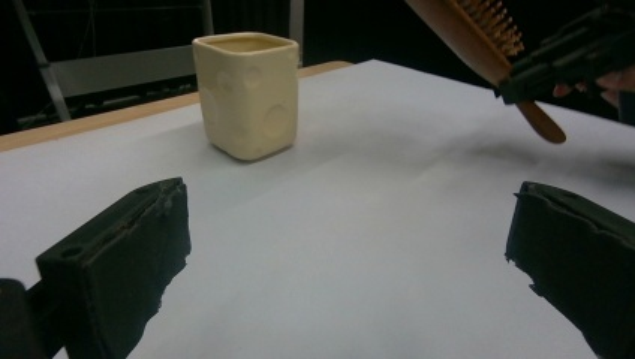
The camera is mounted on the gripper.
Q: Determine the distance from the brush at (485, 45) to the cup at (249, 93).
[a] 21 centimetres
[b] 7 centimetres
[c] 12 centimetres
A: a
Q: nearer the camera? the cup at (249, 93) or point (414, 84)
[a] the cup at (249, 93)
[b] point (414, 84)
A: a
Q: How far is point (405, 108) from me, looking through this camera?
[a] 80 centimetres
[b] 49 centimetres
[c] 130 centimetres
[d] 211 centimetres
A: b
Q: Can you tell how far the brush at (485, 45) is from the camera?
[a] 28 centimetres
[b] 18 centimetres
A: a
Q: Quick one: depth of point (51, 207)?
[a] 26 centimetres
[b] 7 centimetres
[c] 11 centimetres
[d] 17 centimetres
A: a
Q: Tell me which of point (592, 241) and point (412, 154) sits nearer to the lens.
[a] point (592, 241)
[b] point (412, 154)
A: a
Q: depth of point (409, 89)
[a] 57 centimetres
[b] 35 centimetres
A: a
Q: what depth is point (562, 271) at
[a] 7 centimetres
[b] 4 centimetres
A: a
